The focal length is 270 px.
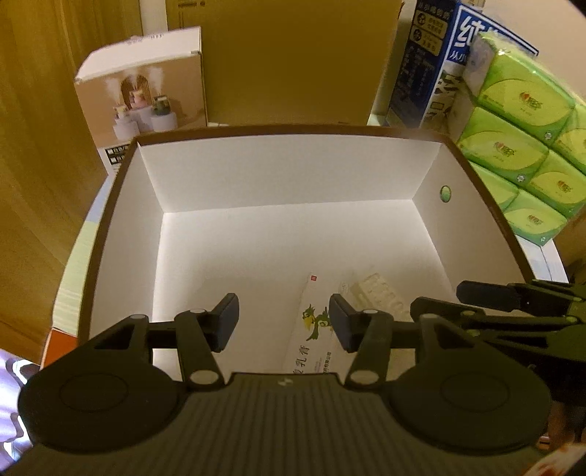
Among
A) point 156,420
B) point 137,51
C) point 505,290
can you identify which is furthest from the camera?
point 137,51

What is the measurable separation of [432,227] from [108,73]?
0.400 metres

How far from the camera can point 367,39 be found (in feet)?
0.887

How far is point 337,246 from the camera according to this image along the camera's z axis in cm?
30.3

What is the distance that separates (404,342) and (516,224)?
1.324 feet

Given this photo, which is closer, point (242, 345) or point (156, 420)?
point (156, 420)

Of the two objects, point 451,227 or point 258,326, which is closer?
point 258,326

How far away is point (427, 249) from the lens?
31.0 cm

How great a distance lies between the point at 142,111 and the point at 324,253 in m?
0.244

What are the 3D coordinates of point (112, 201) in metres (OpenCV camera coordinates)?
(-0.135, -0.025, 0.182)

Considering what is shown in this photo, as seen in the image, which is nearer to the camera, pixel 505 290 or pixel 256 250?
pixel 505 290

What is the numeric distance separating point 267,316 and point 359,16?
1.178 ft

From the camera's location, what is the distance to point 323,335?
0.220 metres

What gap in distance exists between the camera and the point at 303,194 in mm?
317

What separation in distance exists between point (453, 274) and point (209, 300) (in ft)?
0.898

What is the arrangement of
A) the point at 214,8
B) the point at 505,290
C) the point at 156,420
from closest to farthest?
the point at 156,420, the point at 505,290, the point at 214,8

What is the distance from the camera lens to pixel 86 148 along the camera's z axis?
0.278 meters

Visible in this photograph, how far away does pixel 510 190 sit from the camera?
29.1cm

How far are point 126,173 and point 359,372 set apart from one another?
8.93 inches

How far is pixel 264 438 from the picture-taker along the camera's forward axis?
0.042 meters

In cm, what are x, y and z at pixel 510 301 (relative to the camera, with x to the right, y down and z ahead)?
(16.0, 4.9, 14.0)

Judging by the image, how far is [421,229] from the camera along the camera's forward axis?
0.328 meters

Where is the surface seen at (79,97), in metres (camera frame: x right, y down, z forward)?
(-0.201, -0.132, 0.184)
